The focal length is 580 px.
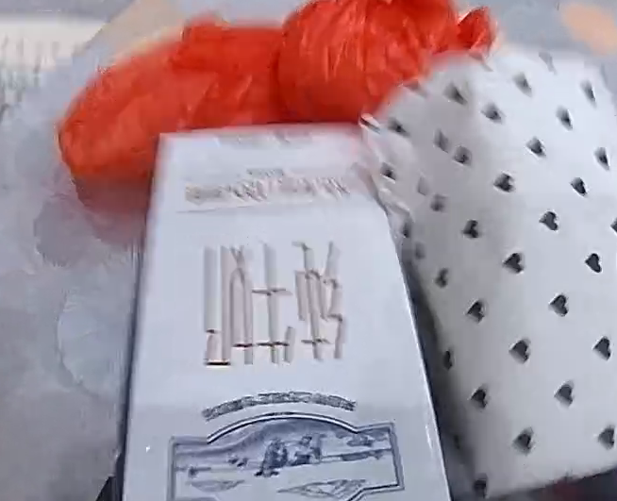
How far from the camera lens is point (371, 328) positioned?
105mm

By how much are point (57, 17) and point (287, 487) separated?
0.294 m

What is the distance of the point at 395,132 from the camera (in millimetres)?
121

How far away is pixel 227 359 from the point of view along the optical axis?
0.101m

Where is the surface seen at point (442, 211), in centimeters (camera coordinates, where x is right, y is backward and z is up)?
(2.5, -10.8, 0.8)

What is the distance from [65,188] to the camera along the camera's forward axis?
0.627 ft

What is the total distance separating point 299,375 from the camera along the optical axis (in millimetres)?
99

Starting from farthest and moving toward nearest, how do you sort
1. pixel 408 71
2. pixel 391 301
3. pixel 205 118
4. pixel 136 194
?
1. pixel 136 194
2. pixel 205 118
3. pixel 408 71
4. pixel 391 301

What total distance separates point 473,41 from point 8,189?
0.160 metres

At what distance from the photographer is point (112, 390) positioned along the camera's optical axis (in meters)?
0.142

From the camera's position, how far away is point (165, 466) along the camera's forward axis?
87 mm

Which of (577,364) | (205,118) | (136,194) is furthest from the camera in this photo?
(136,194)

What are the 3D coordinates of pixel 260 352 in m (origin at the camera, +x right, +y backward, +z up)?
(-0.008, -0.102, -0.018)

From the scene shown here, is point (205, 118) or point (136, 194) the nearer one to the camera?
point (205, 118)

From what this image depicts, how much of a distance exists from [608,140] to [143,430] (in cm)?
9.6

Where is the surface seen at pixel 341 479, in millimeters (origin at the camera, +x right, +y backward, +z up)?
(5, -86, -35)

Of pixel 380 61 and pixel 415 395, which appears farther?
pixel 380 61

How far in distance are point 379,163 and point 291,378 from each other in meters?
0.052

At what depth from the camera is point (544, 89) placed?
0.097m

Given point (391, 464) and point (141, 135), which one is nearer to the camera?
point (391, 464)

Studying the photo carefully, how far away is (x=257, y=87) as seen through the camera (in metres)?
0.168

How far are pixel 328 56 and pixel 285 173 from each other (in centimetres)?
4.1

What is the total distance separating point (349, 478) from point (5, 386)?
0.345 feet
